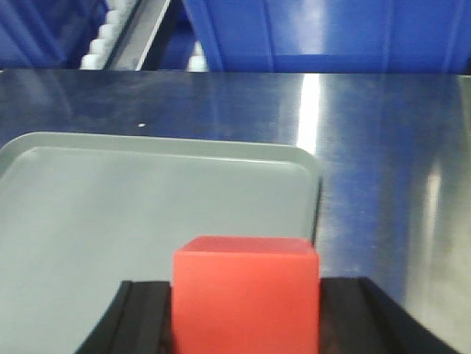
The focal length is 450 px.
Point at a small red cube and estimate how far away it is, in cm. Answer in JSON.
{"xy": [246, 314], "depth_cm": 10.3}
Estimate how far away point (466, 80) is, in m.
0.518
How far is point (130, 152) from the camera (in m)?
0.485
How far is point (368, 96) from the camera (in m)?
0.501
